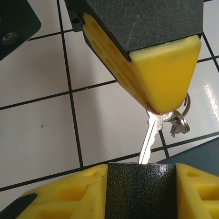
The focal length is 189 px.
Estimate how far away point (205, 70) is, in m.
0.253
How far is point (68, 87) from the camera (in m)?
0.251
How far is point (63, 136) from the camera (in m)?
0.230
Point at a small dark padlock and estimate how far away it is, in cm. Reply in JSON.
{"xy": [141, 196], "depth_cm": 8.1}
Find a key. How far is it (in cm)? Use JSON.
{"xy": [148, 138], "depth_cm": 9.9}
